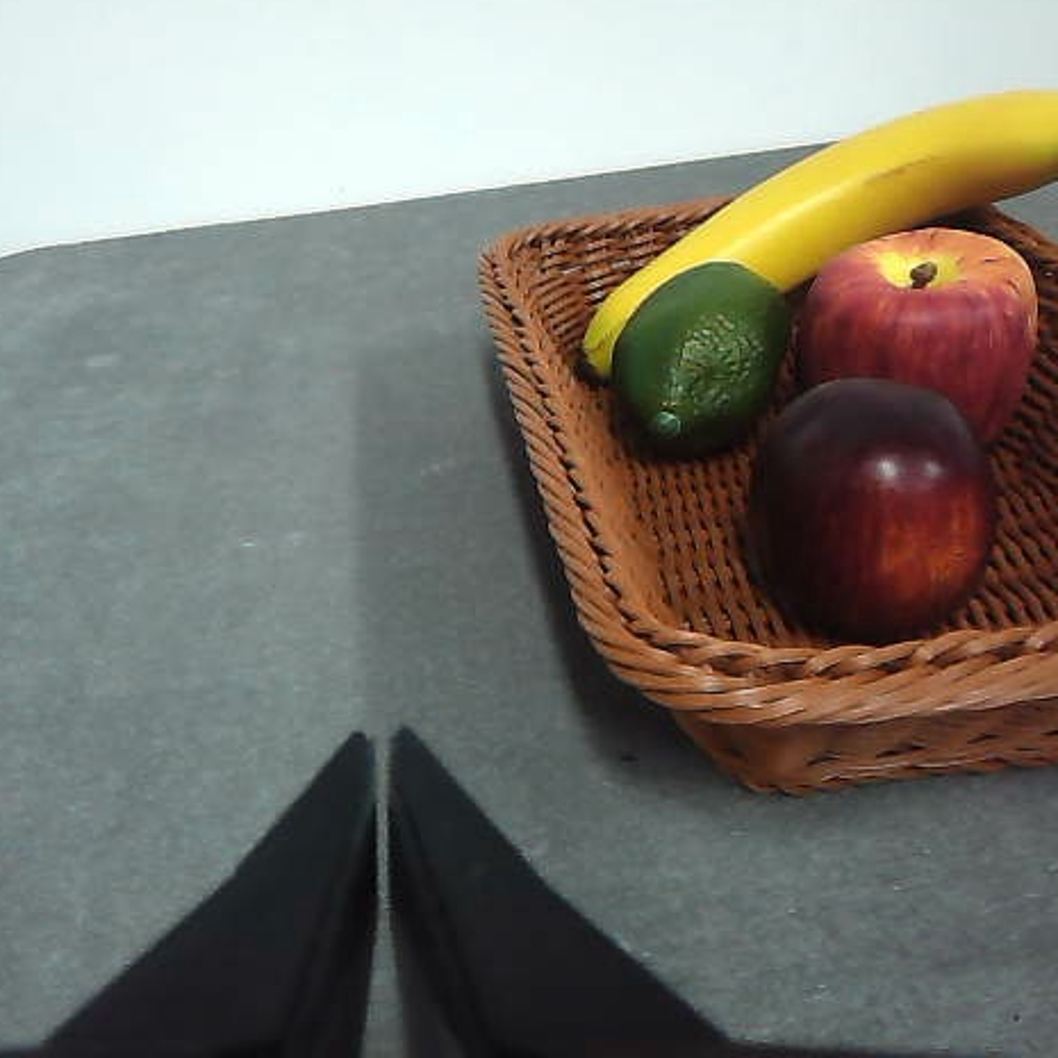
Q1. If the apple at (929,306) tows the green fruit at (701,346) behind it, which way is the pair heading in the image, left or right?
A1. right

Q2. With x increasing rightward in the image, would sorting the list [the banana, the green fruit at (701,346)] by descending x leave it unchanged?
A2. yes

Q3. If a horizontal line sweeps up the photo from its bottom edge, which would it touch first, the green fruit at (701,346) or the banana?
A3. the green fruit

Q4. From the middle of the image, which direction, right or left, should a sideways sweep go so that it meets the apple on its way to the border?
A4. right

